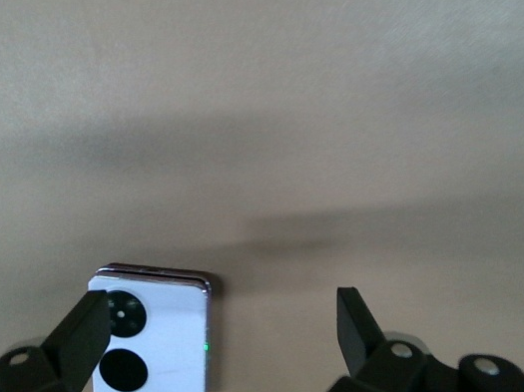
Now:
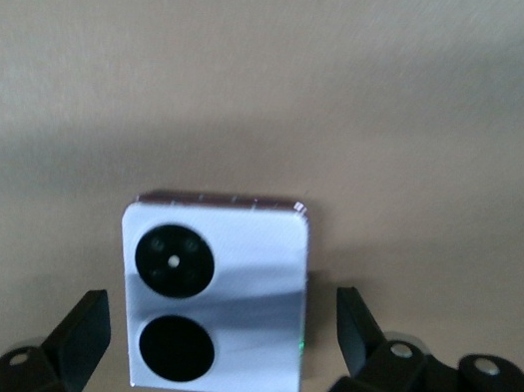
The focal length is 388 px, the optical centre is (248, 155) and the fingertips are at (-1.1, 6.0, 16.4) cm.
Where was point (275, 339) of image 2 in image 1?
[185, 368]
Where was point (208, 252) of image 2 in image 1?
[142, 309]
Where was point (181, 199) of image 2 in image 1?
[127, 273]
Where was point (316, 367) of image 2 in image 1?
[225, 381]
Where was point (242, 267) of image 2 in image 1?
[164, 319]
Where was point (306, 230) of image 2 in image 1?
[205, 298]
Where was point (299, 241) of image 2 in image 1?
[200, 305]
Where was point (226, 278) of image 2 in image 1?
[154, 326]
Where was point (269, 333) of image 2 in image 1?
[182, 364]
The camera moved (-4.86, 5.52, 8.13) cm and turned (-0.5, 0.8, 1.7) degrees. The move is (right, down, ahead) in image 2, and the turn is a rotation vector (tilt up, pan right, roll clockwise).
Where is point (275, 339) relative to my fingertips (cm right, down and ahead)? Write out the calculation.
In image 1: (185, 368)
Lens distortion: small
Without the rotation = (185, 368) rotated by (0.5, -0.8, -1.7) degrees = (186, 366)
Shift in x = 186 − 275 = -89 px
Pixels from centre = 186 − 248 = -62 px
Depth = (focal length × move right − pixels from centre × move ahead) / shift = (388 × (-4.86) − (-62) × 8.13) / (-89) = (-1885.68 − (-504.06)) / (-89) = -1381.62 / (-89) = 15.5 cm
Right of the camera = (x − centre x) × depth / focal length = (275 − 248) × 15.5 / 388 = 1.1 cm
Down from the camera = (y − centre y) × depth / focal length = (339 − 155) × 15.5 / 388 = 7.4 cm
Offset = (right, down, depth) − fingertips = (1.1, 7.4, 15.5) − (-1.1, 6.0, 16.4) = (2.2, 1.4, -0.9) cm
If I closed now, would that point be between the fingertips? maybe
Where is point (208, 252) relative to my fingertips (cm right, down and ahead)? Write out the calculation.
In image 1: (142, 309)
Lens distortion: small
Without the rotation = (142, 309) rotated by (0.5, -0.8, -1.7) degrees = (141, 309)
Shift in x = 141 − 208 = -67 px
Pixels from centre = 141 − 248 = -107 px
Depth = (focal length × move right − pixels from centre × move ahead) / shift = (388 × (-4.86) − (-107) × 8.13) / (-67) = (-1885.68 − (-869.91)) / (-67) = -1015.77 / (-67) = 15.2 cm
Right of the camera = (x − centre x) × depth / focal length = (208 − 248) × 15.2 / 388 = -1.6 cm
Down from the camera = (y − centre y) × depth / focal length = (252 − 155) × 15.2 / 388 = 3.8 cm
Offset = (right, down, depth) − fingertips = (-1.6, 3.8, 15.2) − (-1.1, 6.0, 16.4) = (-0.5, -2.2, -1.2) cm
If I closed now, would that point be between the fingertips? no
